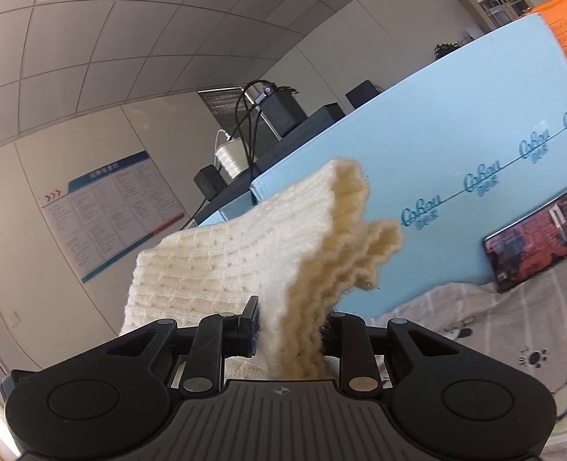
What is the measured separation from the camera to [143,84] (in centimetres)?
232.6

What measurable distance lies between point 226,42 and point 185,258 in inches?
127.11

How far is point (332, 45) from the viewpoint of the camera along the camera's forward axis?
317.4 centimetres

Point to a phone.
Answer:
[537, 236]

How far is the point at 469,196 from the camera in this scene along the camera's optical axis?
0.874 feet

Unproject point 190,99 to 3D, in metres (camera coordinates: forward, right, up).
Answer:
(3.080, -1.138, 1.623)

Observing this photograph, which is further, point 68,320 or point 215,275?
point 68,320

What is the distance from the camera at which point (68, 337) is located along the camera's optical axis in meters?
1.410

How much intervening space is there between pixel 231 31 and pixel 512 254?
312.1 centimetres

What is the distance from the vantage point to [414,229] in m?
0.305

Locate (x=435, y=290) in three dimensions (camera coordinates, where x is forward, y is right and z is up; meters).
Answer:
(0.301, 0.185, -0.071)

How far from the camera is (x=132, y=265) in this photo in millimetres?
1980

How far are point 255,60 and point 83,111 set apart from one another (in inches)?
94.04

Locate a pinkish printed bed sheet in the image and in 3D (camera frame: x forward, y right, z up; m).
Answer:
(495, 323), at (0.215, 0.217, -0.093)

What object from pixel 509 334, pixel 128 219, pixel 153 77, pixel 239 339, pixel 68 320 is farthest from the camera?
pixel 153 77

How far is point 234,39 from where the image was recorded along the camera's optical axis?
257.8 centimetres

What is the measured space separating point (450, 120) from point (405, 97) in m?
0.055

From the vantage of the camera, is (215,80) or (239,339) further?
(215,80)

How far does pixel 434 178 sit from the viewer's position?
276mm
